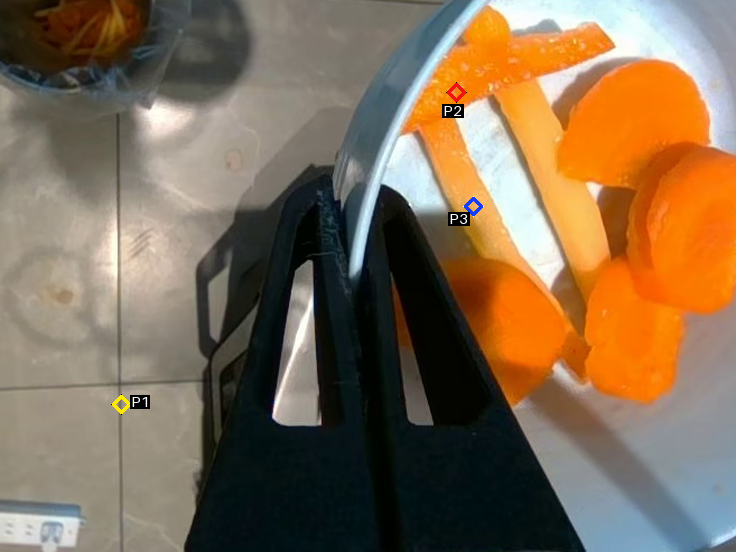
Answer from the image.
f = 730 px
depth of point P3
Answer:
approximately 5.5 in
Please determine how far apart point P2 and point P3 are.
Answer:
approximately 0.9 in
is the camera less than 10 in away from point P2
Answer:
yes
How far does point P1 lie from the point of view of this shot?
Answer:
approximately 43.9 in
